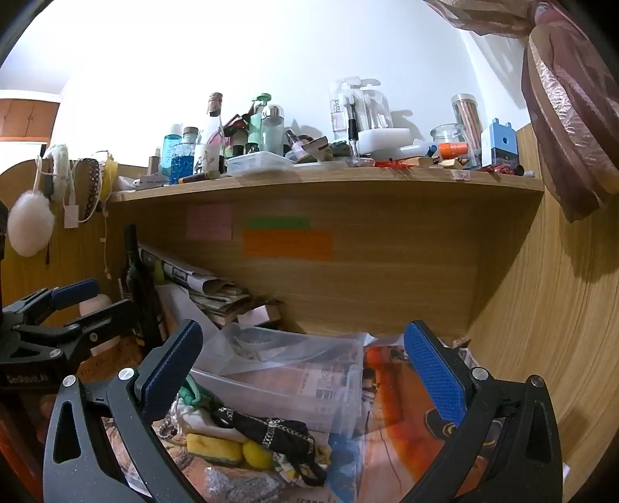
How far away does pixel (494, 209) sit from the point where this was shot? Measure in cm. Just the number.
32.0
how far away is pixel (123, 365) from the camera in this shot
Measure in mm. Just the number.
356
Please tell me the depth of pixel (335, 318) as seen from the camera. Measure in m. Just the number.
0.506
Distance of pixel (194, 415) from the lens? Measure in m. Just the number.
0.203
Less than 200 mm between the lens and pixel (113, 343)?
No.
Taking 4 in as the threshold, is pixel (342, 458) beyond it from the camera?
Yes.
